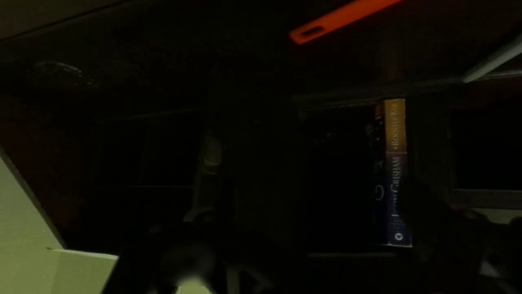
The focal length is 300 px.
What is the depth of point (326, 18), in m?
0.280
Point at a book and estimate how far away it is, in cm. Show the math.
Pixel: (399, 235)
Edges: (393, 99), (399, 245)
Span in the image = sqrt((399 - 393)**2 + (245 - 99)**2) = 146 px
True span ~ 18.6 cm
Depth = focal length * true span / span in the image = 300 * 18.6 / 146 = 38.2 cm
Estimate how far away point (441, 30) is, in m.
0.283
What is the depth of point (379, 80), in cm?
37.5
